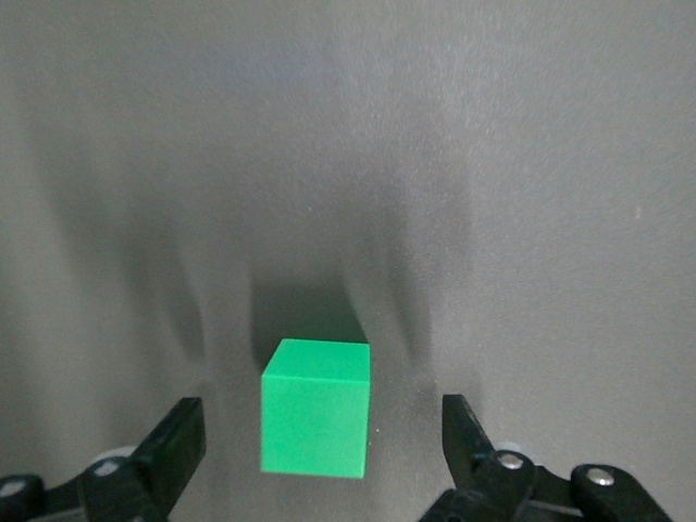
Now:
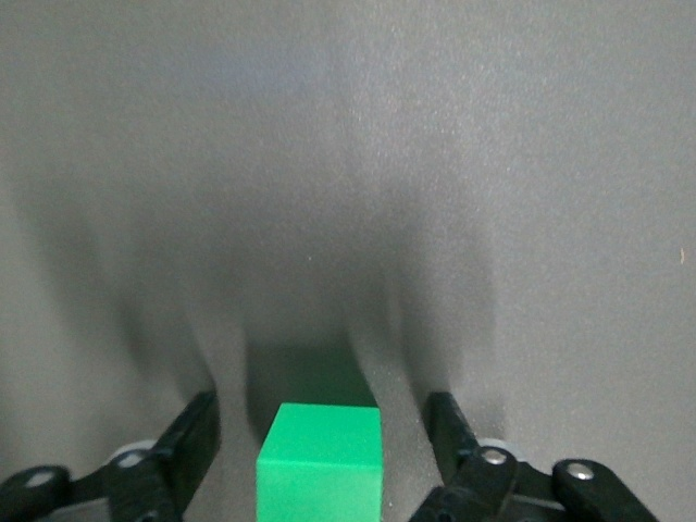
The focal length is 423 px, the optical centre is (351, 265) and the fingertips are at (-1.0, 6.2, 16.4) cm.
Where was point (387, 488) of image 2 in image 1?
[375, 417]
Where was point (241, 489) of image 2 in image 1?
[246, 415]
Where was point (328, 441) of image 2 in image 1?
[325, 364]
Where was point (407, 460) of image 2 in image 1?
[393, 391]
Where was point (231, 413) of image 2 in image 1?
[238, 347]
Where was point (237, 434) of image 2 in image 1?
[243, 366]
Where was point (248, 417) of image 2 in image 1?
[252, 350]
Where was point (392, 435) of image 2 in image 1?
[379, 369]
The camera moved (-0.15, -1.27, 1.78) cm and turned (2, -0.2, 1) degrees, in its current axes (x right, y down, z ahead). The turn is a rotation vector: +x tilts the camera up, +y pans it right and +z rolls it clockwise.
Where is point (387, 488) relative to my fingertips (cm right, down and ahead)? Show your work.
In image 1: (375, 417)
Lens distortion: small
Without the rotation = (375, 417) rotated by (-2, 0.2, -1) degrees = (380, 433)
Parallax in y = 433 - 488 = -55 px
Pixels from centre = 433 - 265 = 168 px
Depth = (focal length · move down - pixels from centre · move ahead) / parallax = (423 · (-1.27) - 168 · 1.78) / (-55) = (-537.21 - 299.04) / (-55) = -836.25 / (-55) = 15.2 cm
Right of the camera = (x - centre x) · depth / focal length = (387 - 351) · 15.2 / 423 = 1.3 cm
Down from the camera = (y - centre y) · depth / focal length = (488 - 265) · 15.2 / 423 = 8.0 cm
From the fingertips = (right, down, depth) - fingertips = (1.3, 8.0, 15.2) - (-1.0, 6.2, 16.4) = (2.3, 1.8, -1.2) cm
Would closing now pinch that exact spot? no
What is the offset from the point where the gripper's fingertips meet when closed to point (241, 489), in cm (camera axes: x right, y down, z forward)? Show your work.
In image 1: (246, 415)
Lens distortion: small
Without the rotation = (246, 415) rotated by (-2, 0.2, -1) degrees = (249, 434)
Parallax in y = 434 - 489 = -55 px
Pixels from centre = 434 - 265 = 169 px
Depth = (focal length · move down - pixels from centre · move ahead) / parallax = (423 · (-1.27) - 169 · 1.78) / (-55) = (-537.21 - 300.82) / (-55) = -838.03 / (-55) = 15.2 cm
Right of the camera = (x - centre x) · depth / focal length = (241 - 351) · 15.2 / 423 = -4.0 cm
Down from the camera = (y - centre y) · depth / focal length = (489 - 265) · 15.2 / 423 = 8.0 cm
From the fingertips = (right, down, depth) - fingertips = (-4.0, 8.0, 15.2) - (-1.0, 6.2, 16.4) = (-3.0, 1.8, -1.2) cm
Would closing now pinch that exact spot? maybe
